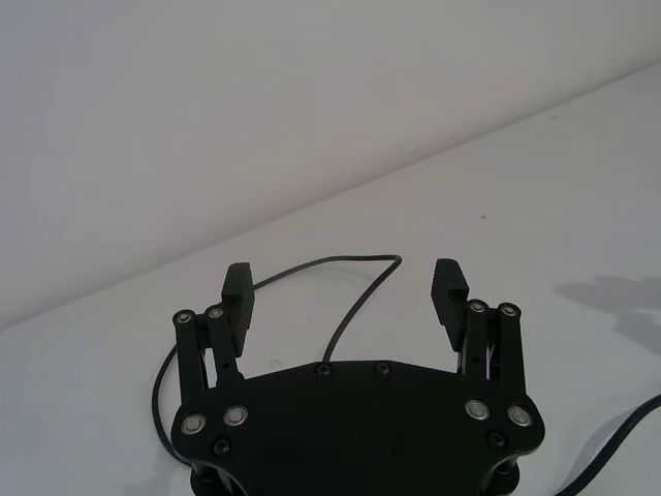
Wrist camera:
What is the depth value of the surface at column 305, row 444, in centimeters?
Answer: It's about 9.7 cm away.
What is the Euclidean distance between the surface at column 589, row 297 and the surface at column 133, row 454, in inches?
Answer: I'd say 15.3 in.
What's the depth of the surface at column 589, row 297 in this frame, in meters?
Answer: Approximately 0.336 m.
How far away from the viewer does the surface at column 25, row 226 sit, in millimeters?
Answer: Its depth is about 405 mm.
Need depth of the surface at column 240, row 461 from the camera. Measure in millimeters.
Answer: Looks like 93 mm.
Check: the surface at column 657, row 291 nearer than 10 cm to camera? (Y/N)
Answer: N
